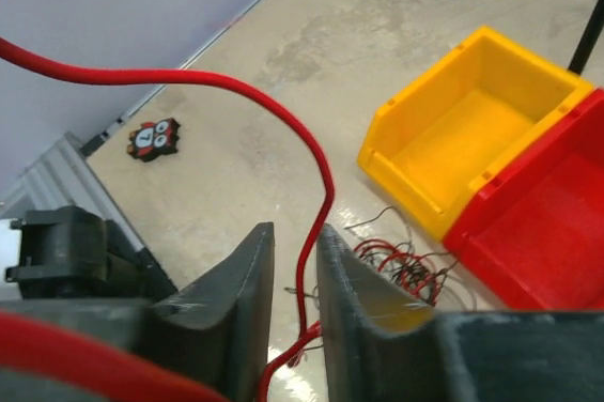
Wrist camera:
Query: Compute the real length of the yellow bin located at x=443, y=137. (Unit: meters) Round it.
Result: About 0.18 m.
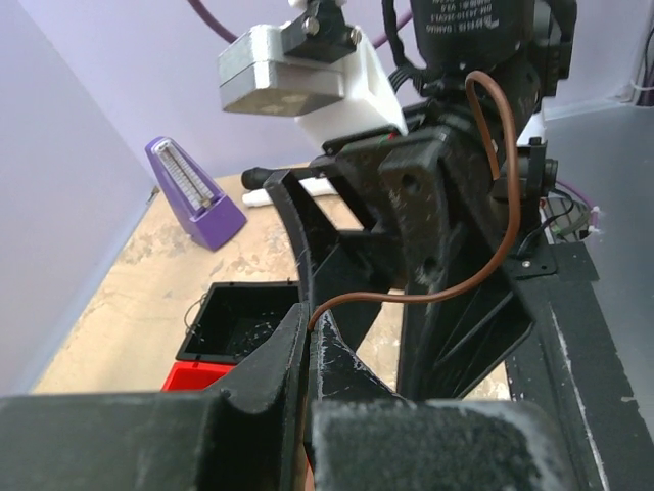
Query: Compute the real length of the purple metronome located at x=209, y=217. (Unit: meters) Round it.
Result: About 0.21 m.
